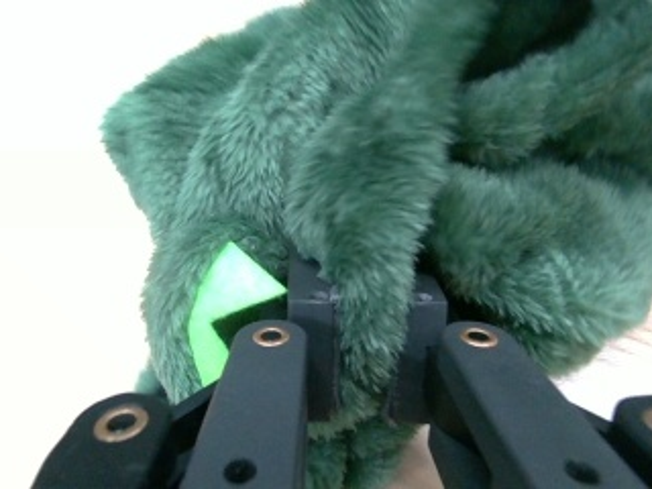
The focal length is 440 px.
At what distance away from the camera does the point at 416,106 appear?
3.10 inches

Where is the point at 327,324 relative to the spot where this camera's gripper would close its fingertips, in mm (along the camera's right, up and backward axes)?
(-5, -8, 33)

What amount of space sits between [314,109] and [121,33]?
194mm

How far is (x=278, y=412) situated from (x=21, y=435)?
0.12 metres

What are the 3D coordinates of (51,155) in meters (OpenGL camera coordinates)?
(-0.123, 0.040, -0.195)

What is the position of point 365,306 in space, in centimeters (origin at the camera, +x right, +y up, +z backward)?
(0.7, -1.1, -8.0)

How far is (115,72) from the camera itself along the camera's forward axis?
0.22 meters

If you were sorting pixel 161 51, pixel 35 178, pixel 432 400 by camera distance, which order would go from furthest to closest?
pixel 161 51, pixel 35 178, pixel 432 400

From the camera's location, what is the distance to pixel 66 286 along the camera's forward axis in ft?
0.52

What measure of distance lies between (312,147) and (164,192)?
0.05 m

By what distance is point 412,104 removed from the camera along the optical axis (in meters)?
0.08

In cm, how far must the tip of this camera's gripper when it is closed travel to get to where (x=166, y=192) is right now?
5.1

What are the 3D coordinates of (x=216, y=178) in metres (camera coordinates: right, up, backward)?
(-0.023, 0.014, -0.095)

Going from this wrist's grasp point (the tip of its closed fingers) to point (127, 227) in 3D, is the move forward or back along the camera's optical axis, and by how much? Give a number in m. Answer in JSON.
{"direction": "forward", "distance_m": 0.053}

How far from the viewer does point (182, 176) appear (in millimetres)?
111

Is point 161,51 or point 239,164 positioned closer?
point 239,164

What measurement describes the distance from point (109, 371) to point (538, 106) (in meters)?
0.14

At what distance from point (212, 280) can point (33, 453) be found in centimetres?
9.3

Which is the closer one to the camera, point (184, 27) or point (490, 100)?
point (490, 100)

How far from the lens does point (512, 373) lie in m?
0.07

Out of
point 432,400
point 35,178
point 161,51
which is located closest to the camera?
point 432,400

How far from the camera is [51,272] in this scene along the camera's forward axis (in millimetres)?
162

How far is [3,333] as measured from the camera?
0.15 meters

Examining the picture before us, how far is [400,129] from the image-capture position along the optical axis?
79 mm

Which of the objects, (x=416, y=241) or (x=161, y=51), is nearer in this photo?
(x=416, y=241)

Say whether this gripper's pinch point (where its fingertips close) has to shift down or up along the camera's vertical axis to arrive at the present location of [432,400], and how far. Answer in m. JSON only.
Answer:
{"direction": "down", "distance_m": 0.021}
